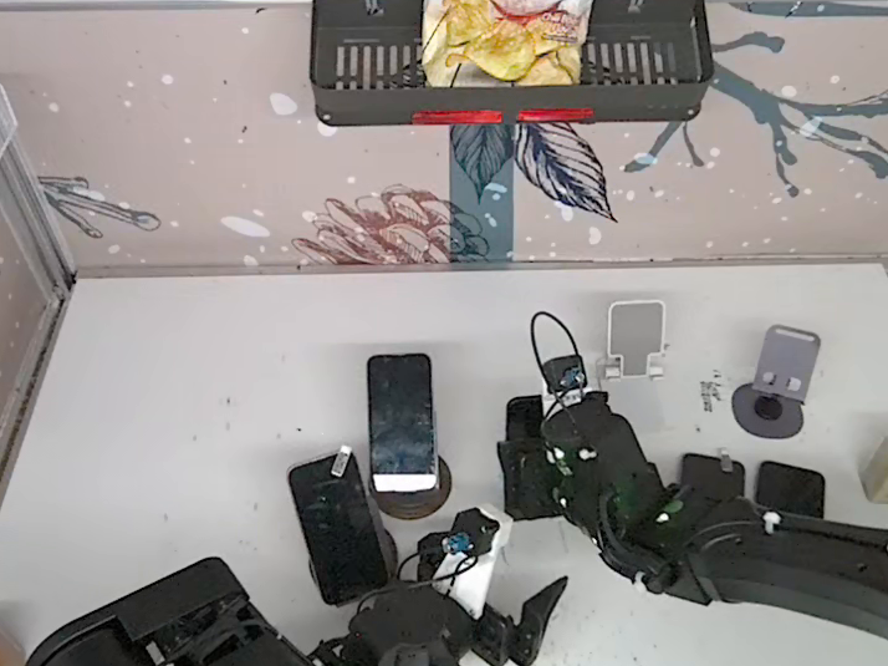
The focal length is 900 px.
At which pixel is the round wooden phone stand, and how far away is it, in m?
(420, 502), 0.981 m
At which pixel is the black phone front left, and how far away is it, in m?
(342, 537), 0.897 m
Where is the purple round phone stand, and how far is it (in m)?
(786, 362), 1.025 m
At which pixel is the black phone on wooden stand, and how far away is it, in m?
(401, 387), 0.962 m
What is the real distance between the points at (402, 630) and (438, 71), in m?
0.536
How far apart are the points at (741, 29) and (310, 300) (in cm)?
64.3
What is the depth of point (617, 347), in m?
1.043
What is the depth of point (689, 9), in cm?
95.1
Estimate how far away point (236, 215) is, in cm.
121.8
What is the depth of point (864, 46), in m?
1.040
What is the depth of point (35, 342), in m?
1.220
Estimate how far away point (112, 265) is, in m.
1.264
